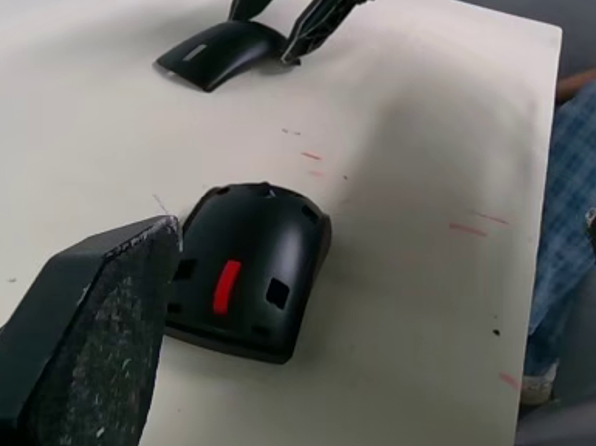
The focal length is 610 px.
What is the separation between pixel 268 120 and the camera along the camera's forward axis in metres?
0.385

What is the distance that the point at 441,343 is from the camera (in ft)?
0.814

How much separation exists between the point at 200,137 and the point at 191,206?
0.069m

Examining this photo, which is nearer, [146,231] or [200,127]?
[146,231]

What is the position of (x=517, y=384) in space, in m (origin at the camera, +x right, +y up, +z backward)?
(0.085, -0.062, -0.235)

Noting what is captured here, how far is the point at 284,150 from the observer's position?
35.5 centimetres

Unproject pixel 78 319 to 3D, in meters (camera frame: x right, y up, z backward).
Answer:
(-0.023, -0.010, -0.067)

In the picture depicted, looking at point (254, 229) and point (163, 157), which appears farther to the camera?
point (163, 157)

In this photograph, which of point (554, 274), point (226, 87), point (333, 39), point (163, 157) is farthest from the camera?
point (554, 274)

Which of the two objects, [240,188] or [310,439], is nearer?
[310,439]

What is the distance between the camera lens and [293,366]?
0.751 feet

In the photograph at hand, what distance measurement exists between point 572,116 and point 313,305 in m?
0.786

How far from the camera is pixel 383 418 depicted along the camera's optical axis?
0.706 feet

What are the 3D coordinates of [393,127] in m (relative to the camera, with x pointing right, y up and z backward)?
(0.064, 0.064, -0.400)

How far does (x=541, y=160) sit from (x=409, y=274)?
17.1cm

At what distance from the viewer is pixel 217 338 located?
21.6 centimetres

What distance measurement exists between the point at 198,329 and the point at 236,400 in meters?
0.027

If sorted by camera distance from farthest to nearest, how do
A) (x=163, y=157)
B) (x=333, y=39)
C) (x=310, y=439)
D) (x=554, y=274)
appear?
(x=554, y=274), (x=333, y=39), (x=163, y=157), (x=310, y=439)

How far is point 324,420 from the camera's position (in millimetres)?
212

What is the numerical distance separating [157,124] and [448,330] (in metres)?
0.207

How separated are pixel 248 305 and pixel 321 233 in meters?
0.059

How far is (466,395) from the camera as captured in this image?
0.228 metres

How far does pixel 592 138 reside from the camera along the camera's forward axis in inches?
34.11
